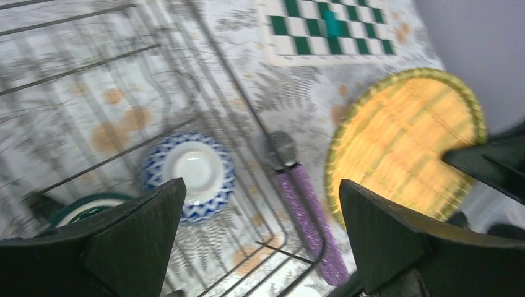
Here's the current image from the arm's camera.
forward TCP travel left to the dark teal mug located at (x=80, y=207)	0.7in
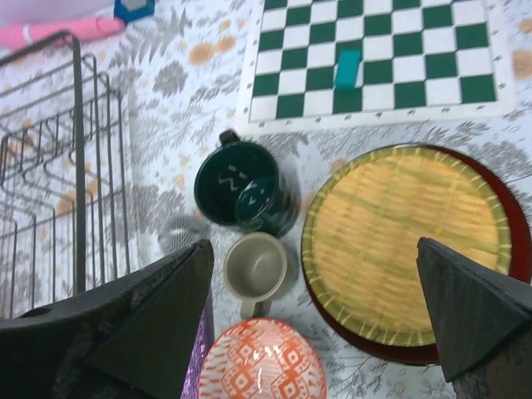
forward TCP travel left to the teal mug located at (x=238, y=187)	7.8in
